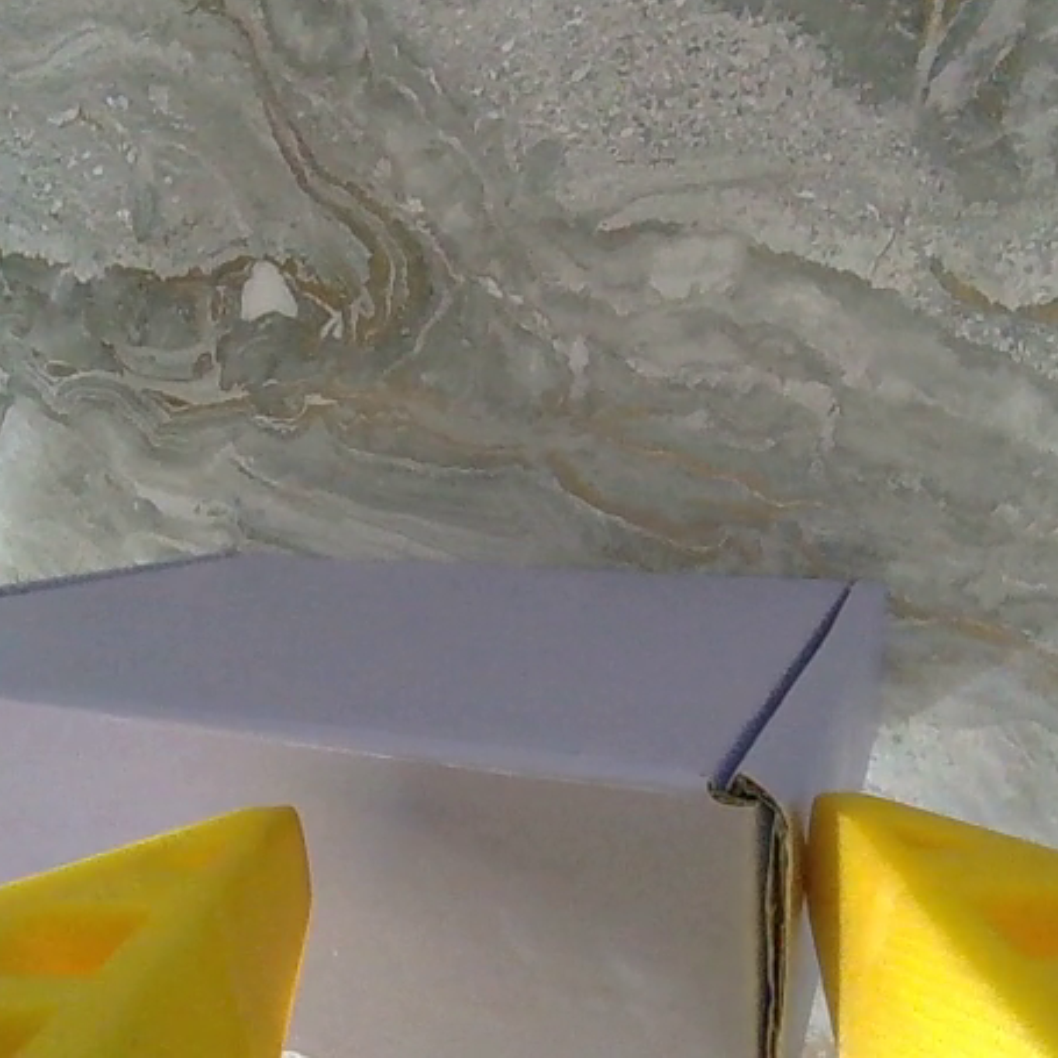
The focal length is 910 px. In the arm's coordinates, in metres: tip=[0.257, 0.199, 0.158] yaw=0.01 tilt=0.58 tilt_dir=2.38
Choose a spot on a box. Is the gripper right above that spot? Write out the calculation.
Box: at (554, 773)
Spot straight below the gripper: (573, 827)
Offset right in the picture ≈ -0.002 m
Offset up in the picture ≈ 0.006 m
Picture right, in the arm's axes = (cos(yaw), sin(yaw)) = (cos(0.01), sin(0.01)) = (1.000, 0.010)
Picture up, in the arm's axes = (-sin(yaw), cos(yaw)) = (-0.010, 1.000)
Move = offset right * picture right + offset up * picture up = -0.002 * (1.000, 0.010) + 0.006 * (-0.010, 1.000) = (-0.002, 0.006) m
Target = tip + move = (0.257, 0.199) + (-0.002, 0.006) = (0.255, 0.205) m
Distance to move = sqrt((-0.002)^2 + 0.006^2) = 0.006 m
Lined up (within 0.02 m)? 0.006 < 0.02, so yes
